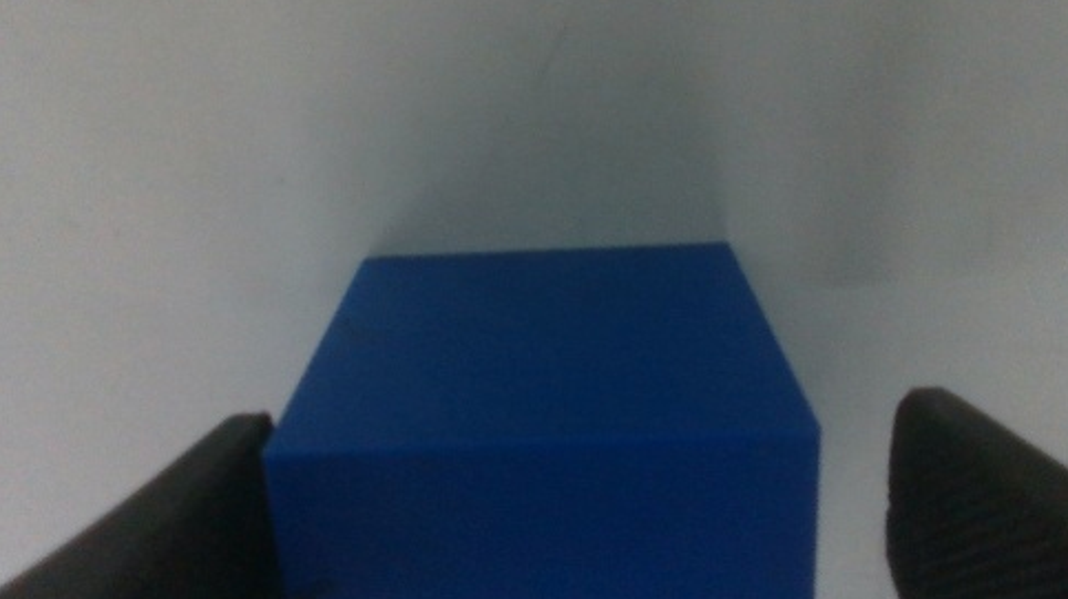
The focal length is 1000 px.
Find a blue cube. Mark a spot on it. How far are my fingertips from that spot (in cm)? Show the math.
Where the fingertips would meet: at (596, 486), depth ≈ 11.9 cm
Blue cube: at (542, 454), depth ≈ 10.2 cm
Forward = object depth - fingertip depth = 10.2 - 11.9 = -1.7 cm
Right of the fingertips ≈ -0.6 cm
Down from the fingertips ≈ -0.8 cm
Total distance = √(forward² + right² + down²) = √((-1.7)² + (-0.6)² + (-0.8)²) = 2.0 cm
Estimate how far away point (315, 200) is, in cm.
14.2
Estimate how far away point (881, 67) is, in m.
0.14
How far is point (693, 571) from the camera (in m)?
0.11
